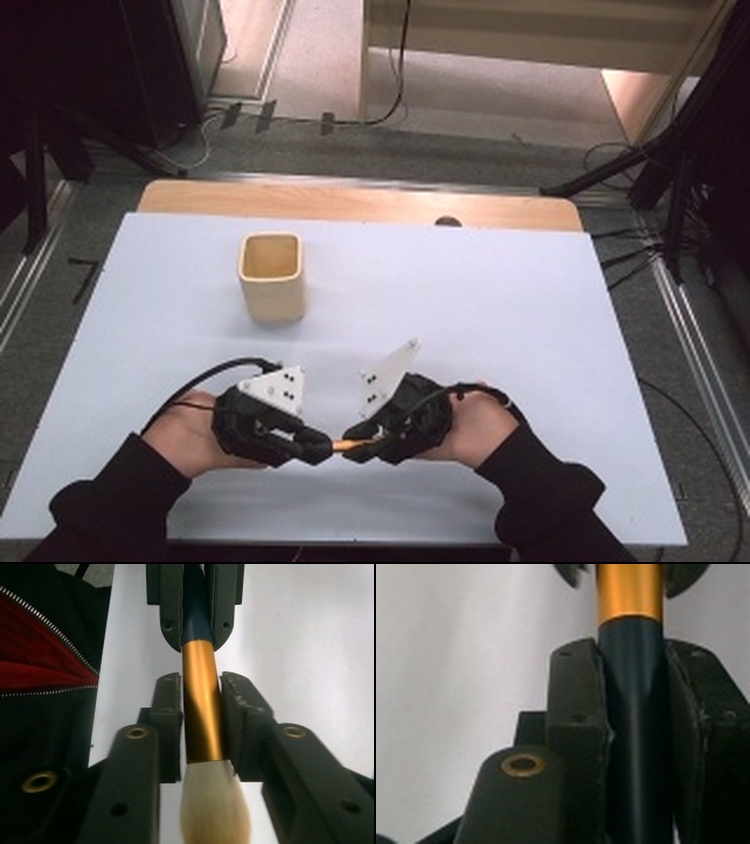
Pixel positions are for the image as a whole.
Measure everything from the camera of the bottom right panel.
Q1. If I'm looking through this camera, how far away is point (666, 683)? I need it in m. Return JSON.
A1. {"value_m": 0.092}

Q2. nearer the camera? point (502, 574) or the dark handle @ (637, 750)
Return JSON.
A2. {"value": "dark handle @ (637, 750)"}

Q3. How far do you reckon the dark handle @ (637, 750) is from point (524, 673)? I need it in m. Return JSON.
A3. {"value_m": 0.100}

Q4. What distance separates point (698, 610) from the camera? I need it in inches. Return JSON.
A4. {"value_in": 8.1}

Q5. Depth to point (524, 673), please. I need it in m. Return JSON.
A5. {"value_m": 0.183}

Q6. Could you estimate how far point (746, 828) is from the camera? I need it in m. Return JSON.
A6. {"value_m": 0.079}

